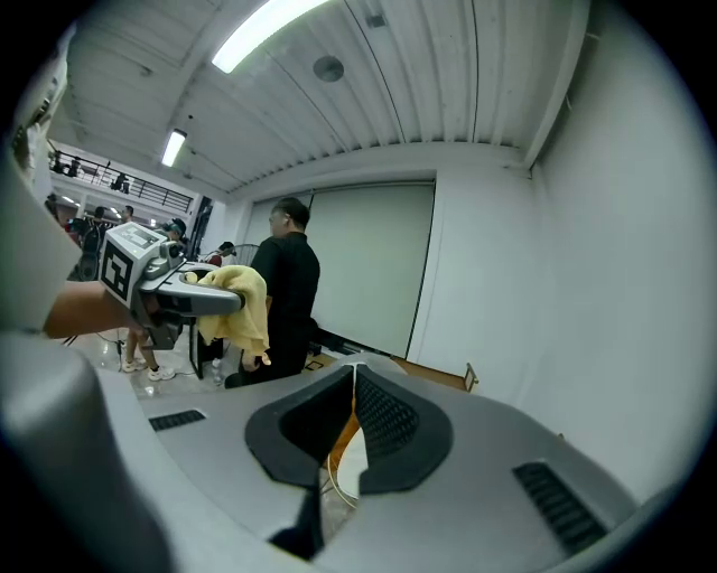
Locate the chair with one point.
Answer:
(347,465)

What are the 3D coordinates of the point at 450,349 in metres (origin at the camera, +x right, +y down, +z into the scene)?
(0.820, 0.594, 1.356)

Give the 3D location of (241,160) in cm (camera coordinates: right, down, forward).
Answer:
(-203.2, -212.4, 216.9)

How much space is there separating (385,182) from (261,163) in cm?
218.8

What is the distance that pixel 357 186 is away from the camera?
2.126 metres

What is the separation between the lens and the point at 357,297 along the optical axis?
1.980 meters

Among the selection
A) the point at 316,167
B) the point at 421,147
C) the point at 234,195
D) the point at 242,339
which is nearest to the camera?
the point at 242,339

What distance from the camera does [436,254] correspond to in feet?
4.899

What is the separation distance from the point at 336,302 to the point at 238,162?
3031mm

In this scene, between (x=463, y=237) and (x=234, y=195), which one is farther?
(x=234, y=195)

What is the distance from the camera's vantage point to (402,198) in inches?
73.81

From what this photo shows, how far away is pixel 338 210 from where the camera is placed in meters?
2.230

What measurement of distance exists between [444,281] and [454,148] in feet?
4.821

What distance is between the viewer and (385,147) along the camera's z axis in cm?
172.1

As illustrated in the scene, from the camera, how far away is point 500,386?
3.665 ft

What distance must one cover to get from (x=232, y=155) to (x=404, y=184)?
2820 millimetres

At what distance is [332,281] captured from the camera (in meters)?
2.151

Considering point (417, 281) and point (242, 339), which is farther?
point (417, 281)
